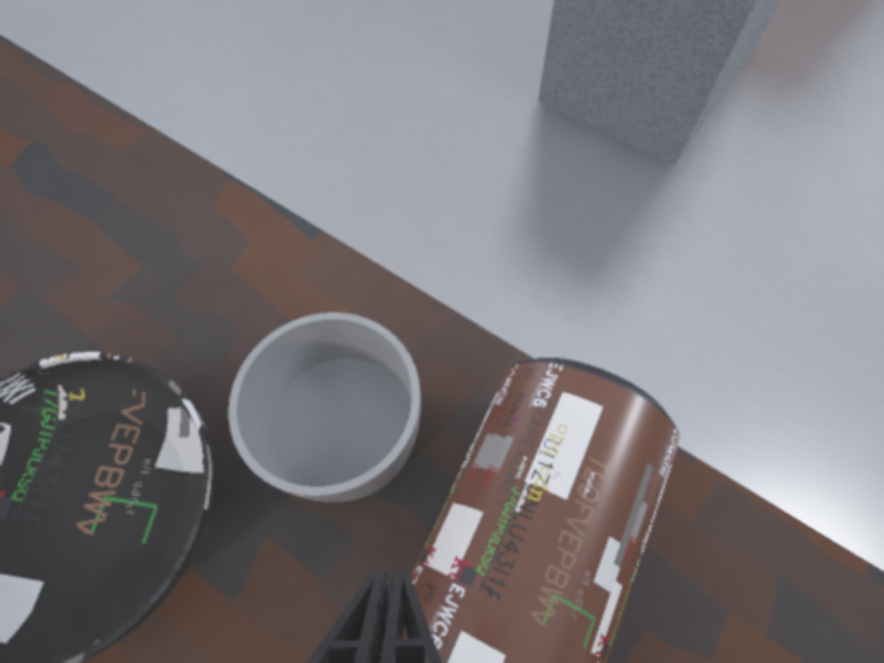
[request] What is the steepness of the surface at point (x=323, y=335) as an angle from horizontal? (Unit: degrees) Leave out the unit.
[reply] 86
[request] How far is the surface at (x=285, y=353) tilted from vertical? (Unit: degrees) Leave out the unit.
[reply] 4
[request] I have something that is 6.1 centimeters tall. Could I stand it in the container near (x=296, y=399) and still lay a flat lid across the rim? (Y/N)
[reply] N
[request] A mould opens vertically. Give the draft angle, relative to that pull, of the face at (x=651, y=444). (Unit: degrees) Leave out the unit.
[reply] 51
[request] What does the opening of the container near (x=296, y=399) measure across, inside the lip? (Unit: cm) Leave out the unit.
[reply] 6.5
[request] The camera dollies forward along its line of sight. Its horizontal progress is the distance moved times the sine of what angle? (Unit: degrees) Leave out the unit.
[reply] 25
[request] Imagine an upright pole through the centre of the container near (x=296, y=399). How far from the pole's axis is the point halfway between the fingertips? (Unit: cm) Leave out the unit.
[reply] 7.5
